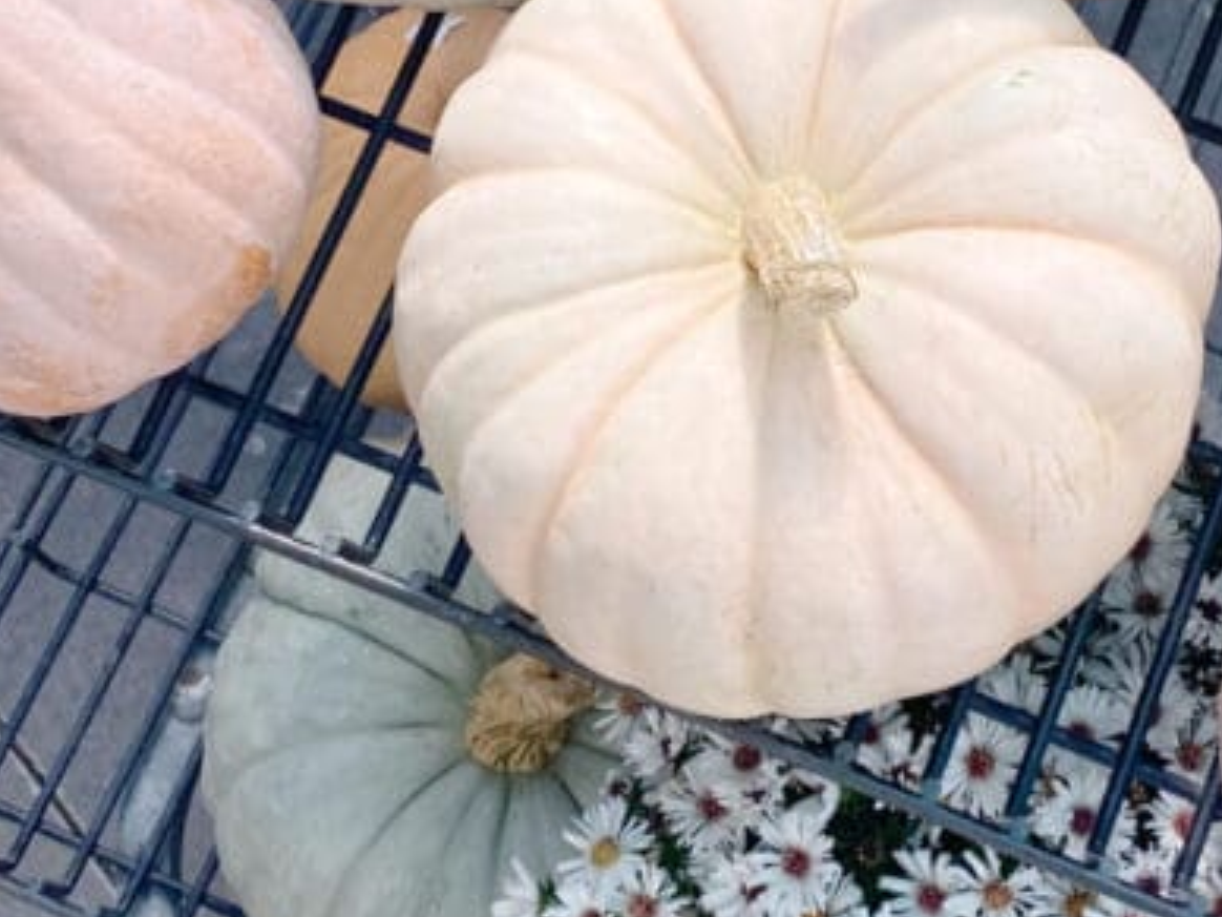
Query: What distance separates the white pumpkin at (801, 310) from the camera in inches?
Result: 45.4 inches
